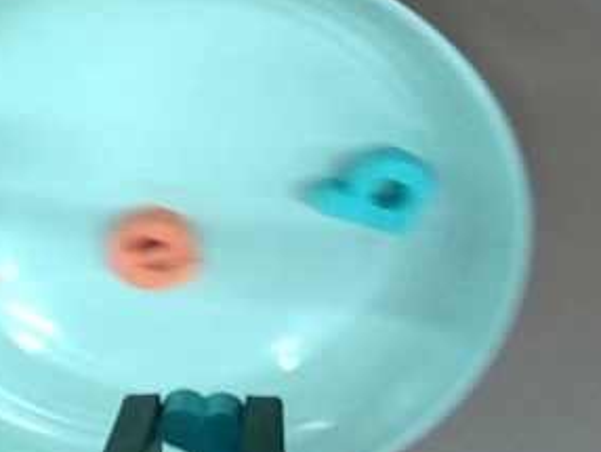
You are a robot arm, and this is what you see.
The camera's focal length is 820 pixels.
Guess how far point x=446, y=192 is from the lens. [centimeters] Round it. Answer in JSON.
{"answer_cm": 24}
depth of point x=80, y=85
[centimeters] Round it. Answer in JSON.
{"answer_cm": 22}
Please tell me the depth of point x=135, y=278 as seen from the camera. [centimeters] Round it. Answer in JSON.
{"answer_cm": 25}
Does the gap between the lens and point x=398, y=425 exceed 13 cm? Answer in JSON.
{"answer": true}
